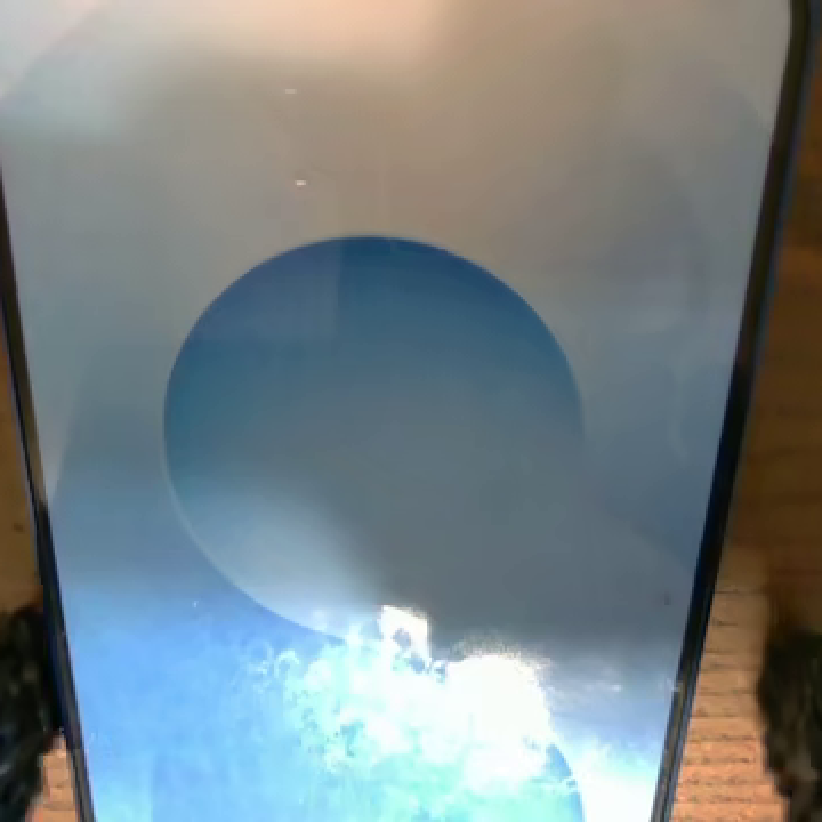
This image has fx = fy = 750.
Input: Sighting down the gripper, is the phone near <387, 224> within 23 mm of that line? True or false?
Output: False.
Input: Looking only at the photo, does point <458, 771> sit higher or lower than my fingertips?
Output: Lower.
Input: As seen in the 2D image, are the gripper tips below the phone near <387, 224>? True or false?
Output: True.
